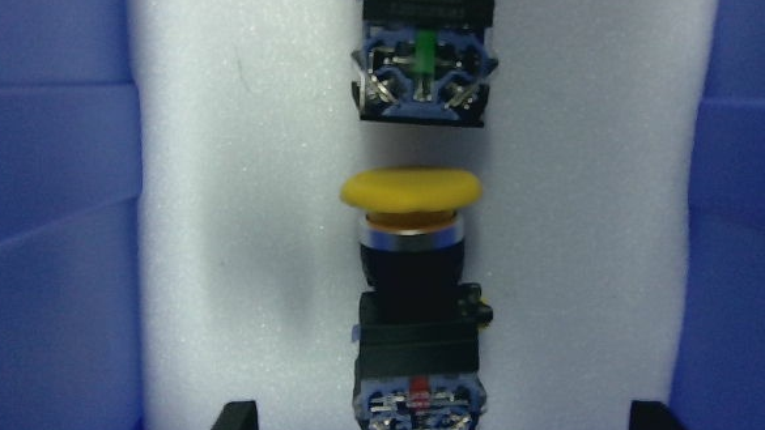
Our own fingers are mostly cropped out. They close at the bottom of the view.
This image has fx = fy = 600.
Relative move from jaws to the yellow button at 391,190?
It needs 1.5cm to the left, 5.8cm up and 1.3cm forward.
